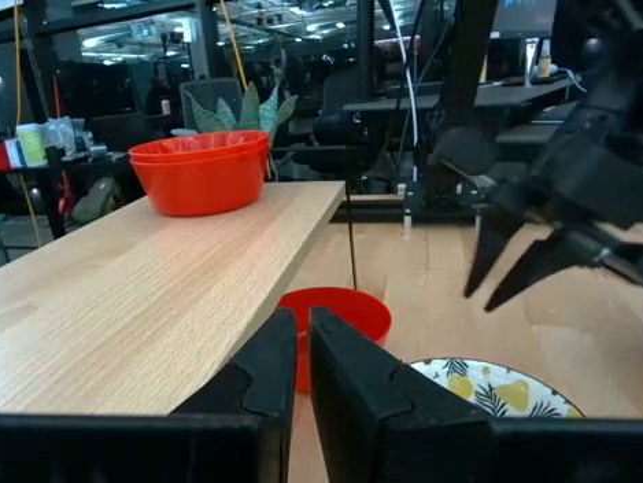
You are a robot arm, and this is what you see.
Input: Must the gripper travel right to line up horizontally with the patterned bowl at x=506, y=391, which stays where it is? Answer yes or no.
Output: Yes
Input: To avoid a collision with the red bowl at x=198, y=187, should the gripper sidestep left or right?
Output: Right
Input: Against the red bowl at x=198, y=187, is the patterned bowl at x=506, y=391 down or up in the picture?
Output: Down
